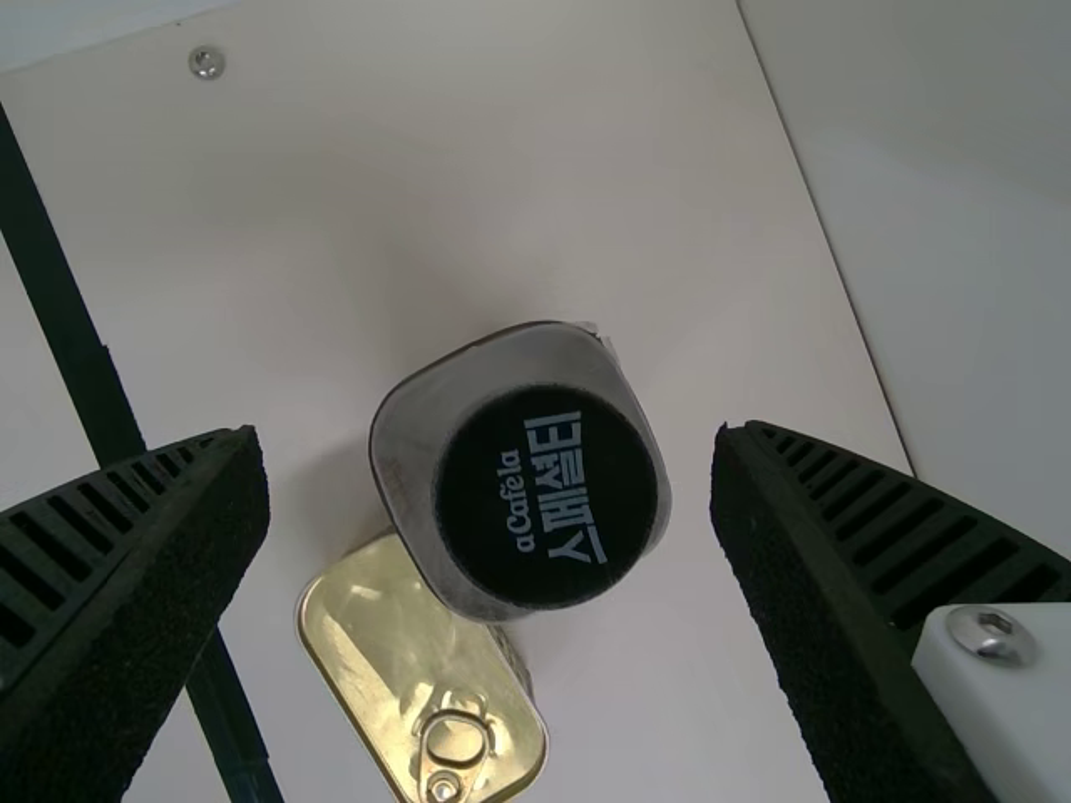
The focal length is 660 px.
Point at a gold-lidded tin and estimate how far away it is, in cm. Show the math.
Position in the image: (432, 686)
Edge pixels: (353, 723), (500, 633)
Size in pixels = √((500 - 353)² + (723 - 633)²) = 172 px
Actual size ≈ 5.8 cm
Distance from the camera = focal length · actual size / size in pixels = 660 · 5.8 / 172 = 22.3 cm
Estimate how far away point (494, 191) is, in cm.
27.8
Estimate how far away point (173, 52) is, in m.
0.265
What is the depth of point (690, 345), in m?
0.286
